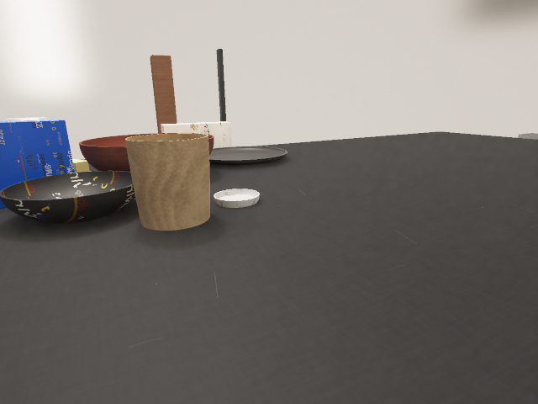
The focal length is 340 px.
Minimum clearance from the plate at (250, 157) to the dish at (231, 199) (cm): 20.4cm
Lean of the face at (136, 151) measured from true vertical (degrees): 1°
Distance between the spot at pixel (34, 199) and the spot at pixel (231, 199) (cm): 22.7cm
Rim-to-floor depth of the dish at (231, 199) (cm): 0.8cm
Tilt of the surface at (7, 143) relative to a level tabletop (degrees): 90°
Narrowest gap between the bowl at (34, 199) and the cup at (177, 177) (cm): 1.1cm
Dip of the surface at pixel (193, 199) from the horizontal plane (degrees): 87°
